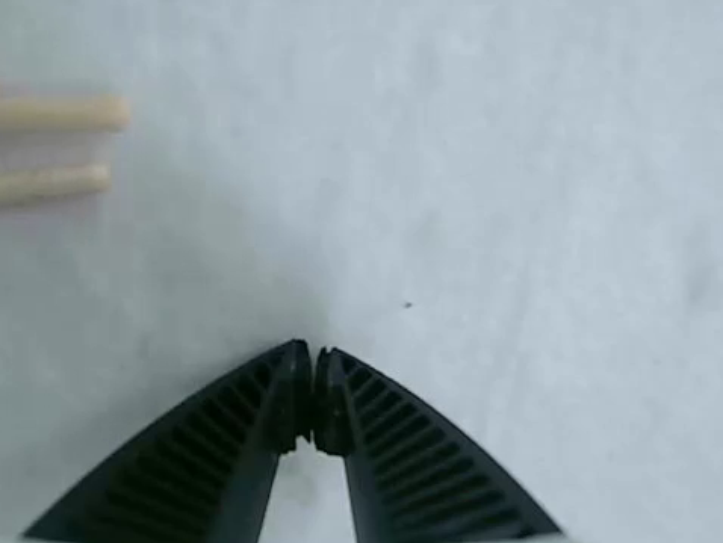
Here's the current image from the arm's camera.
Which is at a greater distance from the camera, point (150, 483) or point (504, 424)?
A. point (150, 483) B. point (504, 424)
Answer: B.
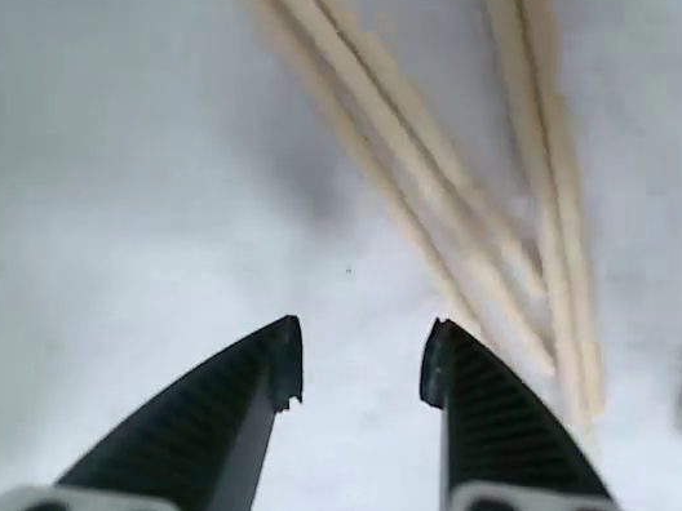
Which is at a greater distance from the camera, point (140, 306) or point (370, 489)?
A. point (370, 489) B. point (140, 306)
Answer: A.
